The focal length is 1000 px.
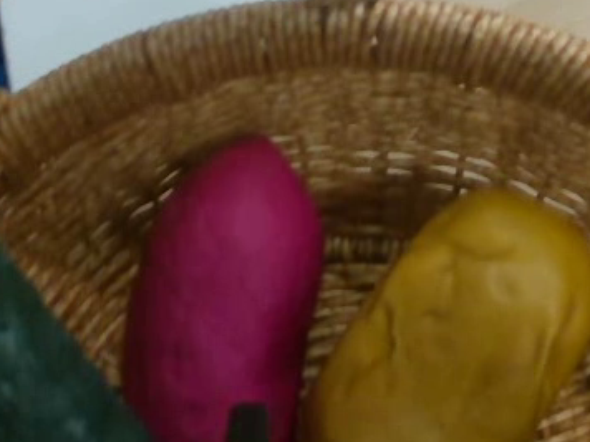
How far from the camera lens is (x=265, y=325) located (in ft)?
0.803

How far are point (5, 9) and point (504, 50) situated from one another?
197mm

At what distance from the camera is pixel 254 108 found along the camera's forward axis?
0.826ft

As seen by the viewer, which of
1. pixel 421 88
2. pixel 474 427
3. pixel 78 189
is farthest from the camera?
pixel 78 189

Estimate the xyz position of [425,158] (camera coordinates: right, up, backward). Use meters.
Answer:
(0.034, 0.016, -0.259)

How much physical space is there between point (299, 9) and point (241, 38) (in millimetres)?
16

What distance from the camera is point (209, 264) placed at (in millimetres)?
245

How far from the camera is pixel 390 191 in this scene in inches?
10.63

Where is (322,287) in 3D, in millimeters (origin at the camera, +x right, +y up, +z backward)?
(8, -19, -279)

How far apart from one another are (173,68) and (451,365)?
9.3 cm

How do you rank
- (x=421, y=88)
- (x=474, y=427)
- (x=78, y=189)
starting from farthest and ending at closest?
(x=78, y=189), (x=421, y=88), (x=474, y=427)

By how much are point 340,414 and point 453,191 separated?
0.238 ft

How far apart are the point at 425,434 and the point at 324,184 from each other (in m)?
0.085

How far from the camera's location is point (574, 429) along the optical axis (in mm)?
260

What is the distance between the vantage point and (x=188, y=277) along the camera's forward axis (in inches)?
9.67

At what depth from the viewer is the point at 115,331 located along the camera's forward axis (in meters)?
0.290

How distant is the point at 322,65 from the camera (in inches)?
9.25

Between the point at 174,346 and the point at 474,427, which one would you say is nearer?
the point at 474,427

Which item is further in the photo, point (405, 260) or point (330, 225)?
point (330, 225)

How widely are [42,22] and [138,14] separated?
34mm

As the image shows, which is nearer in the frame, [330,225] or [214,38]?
[214,38]

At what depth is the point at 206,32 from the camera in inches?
8.92

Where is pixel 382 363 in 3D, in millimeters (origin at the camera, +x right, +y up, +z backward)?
(19, -32, -220)
